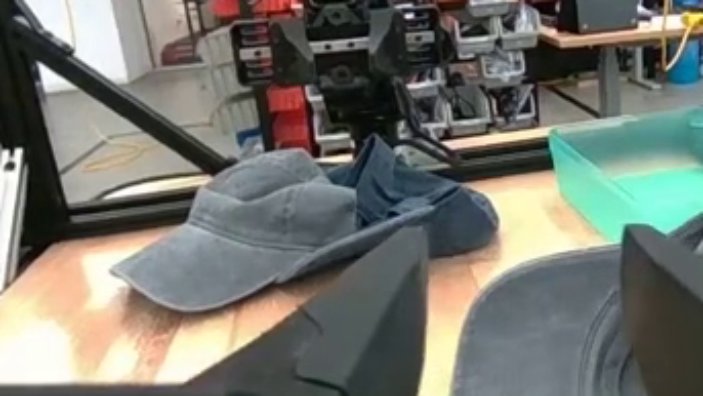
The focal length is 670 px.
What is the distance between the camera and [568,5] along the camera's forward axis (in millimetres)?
2300

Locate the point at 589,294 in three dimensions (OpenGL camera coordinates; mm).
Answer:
(142, -58, -384)

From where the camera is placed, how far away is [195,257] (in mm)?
577

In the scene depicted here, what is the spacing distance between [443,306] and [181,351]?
193mm

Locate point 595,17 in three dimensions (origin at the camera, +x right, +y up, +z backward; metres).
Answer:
(0.887, 0.654, -2.270)

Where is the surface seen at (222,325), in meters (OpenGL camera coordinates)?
(-0.096, -0.096, -0.542)

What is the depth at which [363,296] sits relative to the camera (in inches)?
3.13

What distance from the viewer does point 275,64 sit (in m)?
0.600

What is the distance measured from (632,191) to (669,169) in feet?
0.237

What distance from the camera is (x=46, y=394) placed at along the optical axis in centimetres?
4.0

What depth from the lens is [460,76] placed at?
7.862 ft

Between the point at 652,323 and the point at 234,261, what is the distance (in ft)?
1.659

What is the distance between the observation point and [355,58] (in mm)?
598

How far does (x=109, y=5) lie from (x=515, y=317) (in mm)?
6010

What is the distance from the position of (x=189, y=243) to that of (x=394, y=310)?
1.741ft

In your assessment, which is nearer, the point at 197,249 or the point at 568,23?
the point at 197,249

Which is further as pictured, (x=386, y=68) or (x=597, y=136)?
(x=597, y=136)

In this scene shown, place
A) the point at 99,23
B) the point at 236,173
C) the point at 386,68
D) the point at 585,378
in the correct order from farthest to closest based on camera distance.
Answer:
the point at 99,23, the point at 236,173, the point at 386,68, the point at 585,378

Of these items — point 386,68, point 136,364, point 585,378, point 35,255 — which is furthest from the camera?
point 35,255

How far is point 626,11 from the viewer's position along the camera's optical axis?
89.41 inches

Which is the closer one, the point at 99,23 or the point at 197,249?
the point at 197,249

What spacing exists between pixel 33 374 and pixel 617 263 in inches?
16.21

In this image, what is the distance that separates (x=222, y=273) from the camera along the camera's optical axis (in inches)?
22.35
